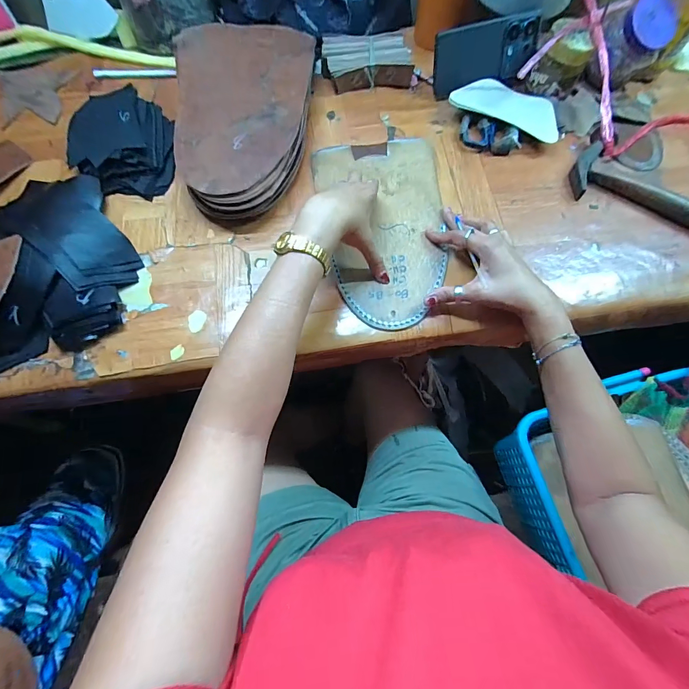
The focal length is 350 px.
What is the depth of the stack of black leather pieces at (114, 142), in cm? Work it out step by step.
Edges: (130, 84), (130, 195)
Actual span across the line of sight: about 15.6 cm
Span in pixels = 195 - 84 = 111 px
Depth = focal length * actual span / span in pixels = 350 * 15.6 / 111 = 49.2 cm
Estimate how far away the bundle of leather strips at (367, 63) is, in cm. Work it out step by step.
Edges: (320, 66), (412, 59)
Actual span across the line of sight: about 14.4 cm
Span in pixels = sqrt((412 - 320)^2 + (66 - 59)^2) = 92 px
Depth = focal length * actual span / span in pixels = 350 * 14.4 / 92 = 54.8 cm
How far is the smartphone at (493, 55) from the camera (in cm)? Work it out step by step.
Edges: (433, 67), (538, 38)
Actual span across the line of sight: about 16.3 cm
Span in pixels = sqrt((538 - 433)^2 + (67 - 38)^2) = 109 px
Depth = focal length * actual span / span in pixels = 350 * 16.3 / 109 = 52.3 cm
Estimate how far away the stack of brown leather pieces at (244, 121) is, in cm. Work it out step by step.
Edges: (244, 25), (244, 221)
Actual span across the line of sight: about 27.5 cm
Span in pixels = 221 - 25 = 196 px
Depth = focal length * actual span / span in pixels = 350 * 27.5 / 196 = 49.1 cm
